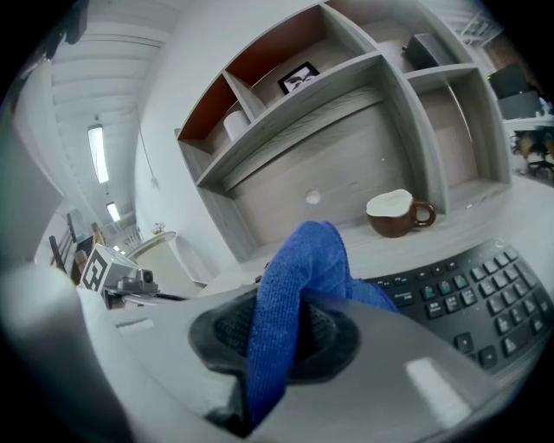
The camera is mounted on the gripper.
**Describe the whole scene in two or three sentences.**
A wide-angle wrist camera looks over a pale desk, with a gripper in the foreground holding a blue cloth. A black keyboard lies to the right, and a brown and cream mug stands in front of a grey wooden shelf unit. On the left, a white ceiling with bright strip lights is visible.

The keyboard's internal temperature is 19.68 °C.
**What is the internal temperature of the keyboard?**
19.68 °C

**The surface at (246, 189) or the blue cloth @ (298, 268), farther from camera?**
The surface at (246, 189)

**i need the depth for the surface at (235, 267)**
462 mm

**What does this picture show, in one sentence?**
It shows a gripper with a piece of blue fabric at a desk that has a keyboard, a mug and a shelf unit.

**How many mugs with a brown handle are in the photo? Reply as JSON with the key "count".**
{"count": 1}

